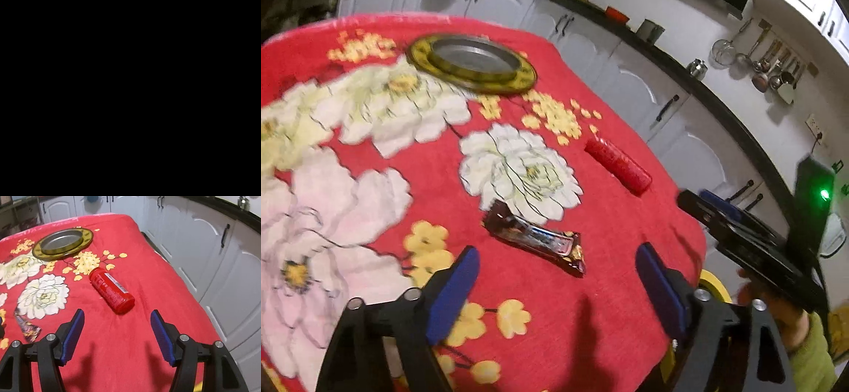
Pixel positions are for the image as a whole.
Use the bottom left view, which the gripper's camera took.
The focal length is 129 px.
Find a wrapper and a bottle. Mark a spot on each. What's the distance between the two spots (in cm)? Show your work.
Wrapper: at (27, 326), depth ≈ 15.8 cm
Bottle: at (112, 292), depth ≈ 19.1 cm
Gap across the image ≈ 14.6 cm
Depth gap = 19.1 − 15.8 = 3.3 cm
Total distance = √(gap across the image² + depth gap²) = √(14.6² + 3.3²) = 15.0 cm
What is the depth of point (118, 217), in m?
0.475
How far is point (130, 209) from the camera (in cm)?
136.7
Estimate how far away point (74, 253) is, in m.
0.309
